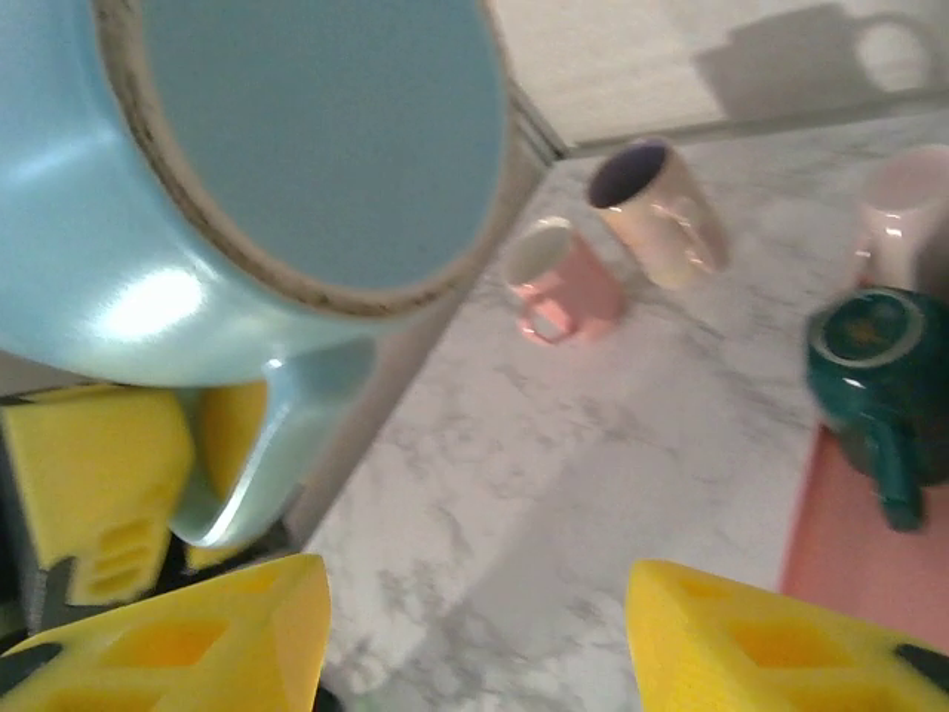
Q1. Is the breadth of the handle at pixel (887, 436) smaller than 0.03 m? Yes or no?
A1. Yes.

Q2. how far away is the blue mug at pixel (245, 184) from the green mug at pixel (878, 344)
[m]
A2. ~0.322 m.

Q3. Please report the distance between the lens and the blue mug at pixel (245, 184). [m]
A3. ~0.058 m.

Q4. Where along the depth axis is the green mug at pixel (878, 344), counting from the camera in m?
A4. ~0.289 m.

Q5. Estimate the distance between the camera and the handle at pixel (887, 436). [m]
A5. ~0.288 m.

